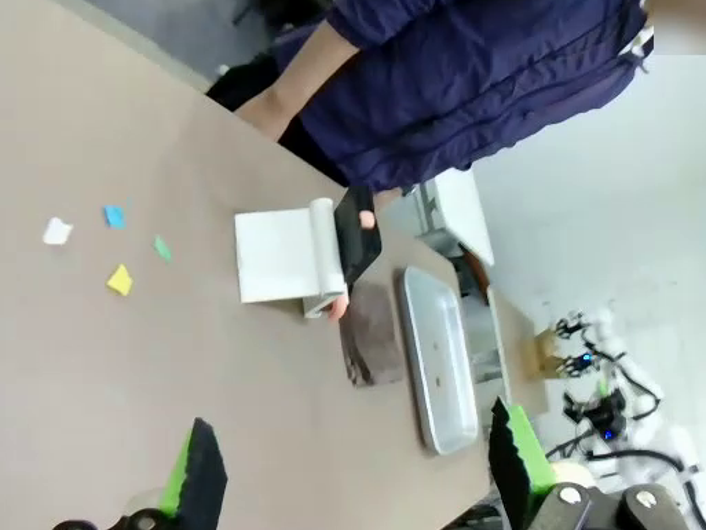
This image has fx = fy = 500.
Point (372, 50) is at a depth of 739 mm.
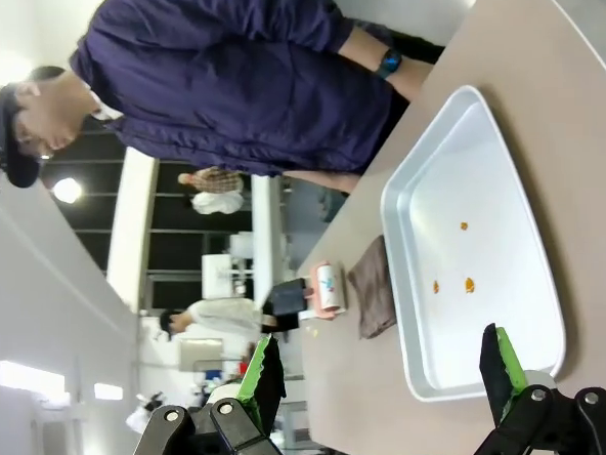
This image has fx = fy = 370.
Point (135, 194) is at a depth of 6148 mm.
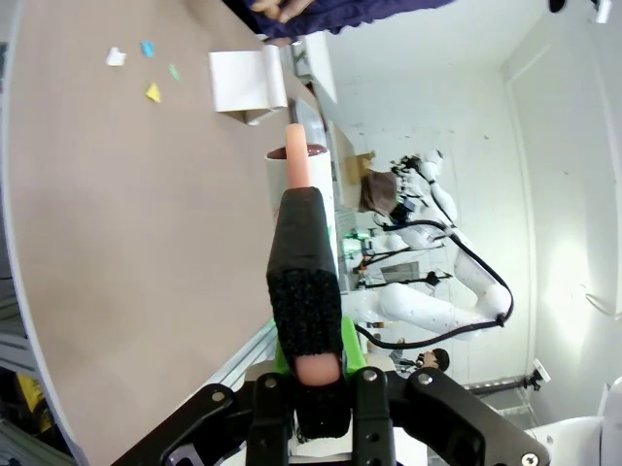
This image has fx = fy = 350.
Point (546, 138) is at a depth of 2930 mm.
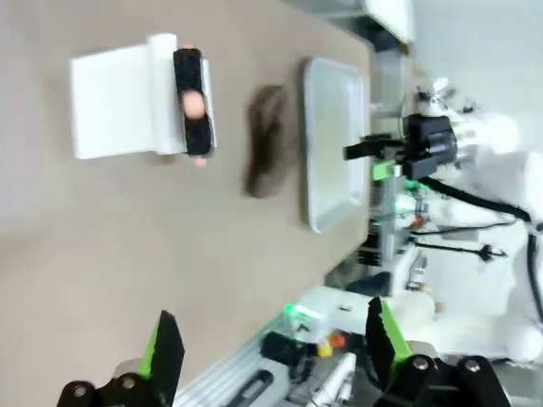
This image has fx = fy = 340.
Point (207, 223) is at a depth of 468 mm.
